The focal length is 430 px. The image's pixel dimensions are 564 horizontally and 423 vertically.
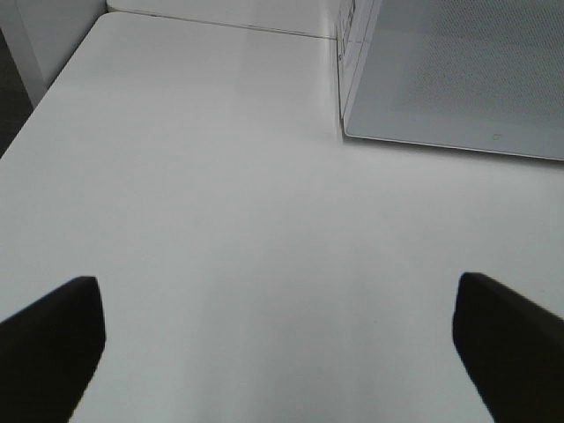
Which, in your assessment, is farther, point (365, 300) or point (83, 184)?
point (83, 184)

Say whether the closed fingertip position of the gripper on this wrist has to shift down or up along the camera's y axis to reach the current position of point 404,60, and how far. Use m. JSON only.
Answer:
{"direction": "up", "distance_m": 0.158}

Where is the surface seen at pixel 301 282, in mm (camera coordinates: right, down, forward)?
(19, 78, 378)

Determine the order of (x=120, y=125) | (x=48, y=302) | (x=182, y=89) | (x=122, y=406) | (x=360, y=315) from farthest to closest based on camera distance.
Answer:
1. (x=182, y=89)
2. (x=120, y=125)
3. (x=360, y=315)
4. (x=122, y=406)
5. (x=48, y=302)

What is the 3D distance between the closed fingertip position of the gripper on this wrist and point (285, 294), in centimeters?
25.3

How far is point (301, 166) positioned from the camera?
478mm

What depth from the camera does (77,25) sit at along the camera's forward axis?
0.604 m

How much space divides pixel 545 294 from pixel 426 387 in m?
0.155

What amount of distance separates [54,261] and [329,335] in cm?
23.6

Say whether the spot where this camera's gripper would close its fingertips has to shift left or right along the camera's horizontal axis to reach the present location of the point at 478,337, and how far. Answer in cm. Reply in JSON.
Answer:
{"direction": "right", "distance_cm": 5.0}

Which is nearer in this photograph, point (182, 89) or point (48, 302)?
point (48, 302)

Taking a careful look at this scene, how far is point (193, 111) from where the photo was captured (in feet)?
1.726

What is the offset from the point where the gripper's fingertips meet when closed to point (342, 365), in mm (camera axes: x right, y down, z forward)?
(47, 99, 211)

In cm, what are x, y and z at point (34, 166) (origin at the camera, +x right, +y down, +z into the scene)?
(-24.6, -2.7, 44.0)

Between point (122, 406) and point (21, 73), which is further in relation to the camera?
point (21, 73)

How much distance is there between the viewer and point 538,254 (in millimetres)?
425

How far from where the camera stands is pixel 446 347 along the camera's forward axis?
0.351m

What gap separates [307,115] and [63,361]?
1.545 feet

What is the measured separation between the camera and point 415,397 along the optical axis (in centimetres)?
32.2

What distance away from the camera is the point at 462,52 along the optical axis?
1.341 ft

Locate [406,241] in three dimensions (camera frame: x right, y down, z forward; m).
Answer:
(0.122, 0.048, 0.420)

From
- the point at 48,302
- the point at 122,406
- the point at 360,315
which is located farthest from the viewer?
the point at 360,315

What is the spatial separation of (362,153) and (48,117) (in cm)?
35.8

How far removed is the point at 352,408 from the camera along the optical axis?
0.312 m

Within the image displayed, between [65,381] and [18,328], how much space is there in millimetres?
20

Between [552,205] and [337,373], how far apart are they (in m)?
0.313

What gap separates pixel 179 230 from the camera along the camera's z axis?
402 millimetres
